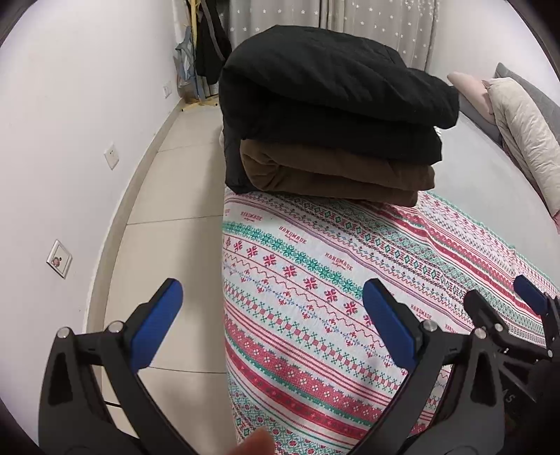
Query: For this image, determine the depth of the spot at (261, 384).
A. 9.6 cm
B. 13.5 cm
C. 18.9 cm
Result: C
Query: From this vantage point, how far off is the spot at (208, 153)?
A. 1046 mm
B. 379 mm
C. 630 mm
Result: A
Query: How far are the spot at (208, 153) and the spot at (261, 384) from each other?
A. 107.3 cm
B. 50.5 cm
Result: A
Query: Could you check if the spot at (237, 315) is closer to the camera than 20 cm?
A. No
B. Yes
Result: A
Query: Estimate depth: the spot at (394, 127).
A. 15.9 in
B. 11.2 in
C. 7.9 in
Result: C
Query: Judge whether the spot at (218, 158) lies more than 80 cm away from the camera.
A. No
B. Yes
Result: B
